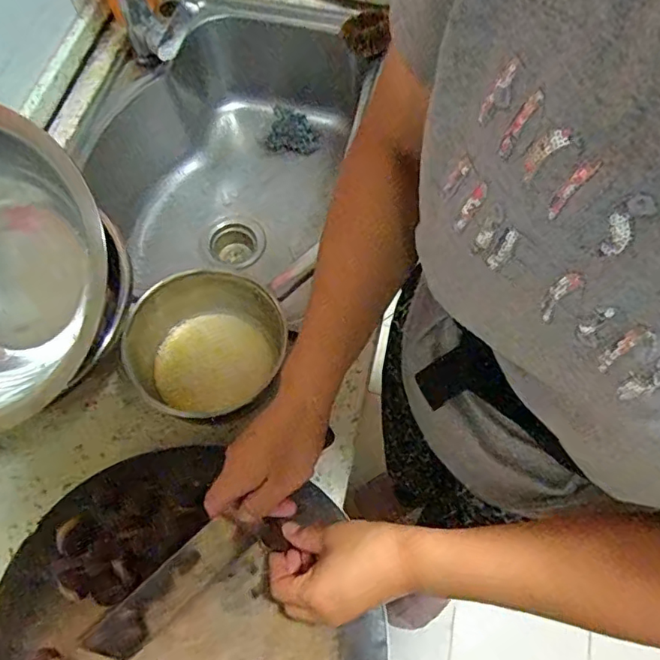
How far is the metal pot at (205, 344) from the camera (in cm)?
60.3
